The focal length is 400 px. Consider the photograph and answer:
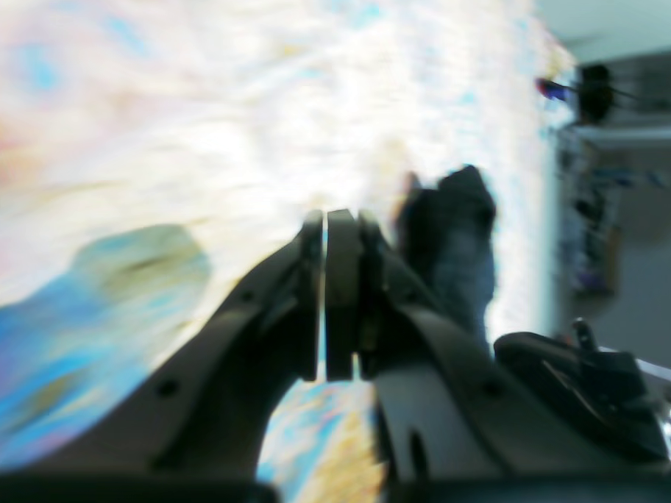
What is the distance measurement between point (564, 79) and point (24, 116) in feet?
3.657

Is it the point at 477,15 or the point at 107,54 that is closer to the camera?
the point at 107,54

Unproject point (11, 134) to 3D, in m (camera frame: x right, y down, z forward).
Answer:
(-0.082, -0.030, 0.102)

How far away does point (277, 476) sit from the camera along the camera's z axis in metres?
0.186

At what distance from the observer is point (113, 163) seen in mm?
123

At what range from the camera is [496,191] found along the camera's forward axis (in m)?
0.530

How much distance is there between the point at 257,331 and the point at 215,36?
126mm

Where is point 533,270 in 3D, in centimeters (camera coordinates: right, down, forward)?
(41.2, 3.9, 82.4)

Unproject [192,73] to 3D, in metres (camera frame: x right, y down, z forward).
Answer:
(-0.051, -0.064, 0.145)

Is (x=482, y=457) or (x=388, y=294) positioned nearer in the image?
(x=482, y=457)

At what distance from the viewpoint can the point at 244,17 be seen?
0.165 metres

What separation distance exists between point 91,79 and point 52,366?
0.271ft

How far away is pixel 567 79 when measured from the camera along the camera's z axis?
0.957 metres

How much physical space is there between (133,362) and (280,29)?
0.499 feet

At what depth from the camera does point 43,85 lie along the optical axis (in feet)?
0.354

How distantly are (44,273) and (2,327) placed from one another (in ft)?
0.054

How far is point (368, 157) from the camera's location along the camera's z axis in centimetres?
24.8

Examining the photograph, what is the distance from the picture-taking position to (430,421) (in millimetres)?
71

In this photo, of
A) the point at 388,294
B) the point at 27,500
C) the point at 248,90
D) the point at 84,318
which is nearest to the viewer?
the point at 27,500

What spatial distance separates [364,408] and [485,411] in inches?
8.23

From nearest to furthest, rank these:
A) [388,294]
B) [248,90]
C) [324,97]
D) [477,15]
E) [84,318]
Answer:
[388,294], [84,318], [248,90], [324,97], [477,15]

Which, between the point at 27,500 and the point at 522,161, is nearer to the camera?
the point at 27,500

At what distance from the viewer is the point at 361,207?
9.52 inches
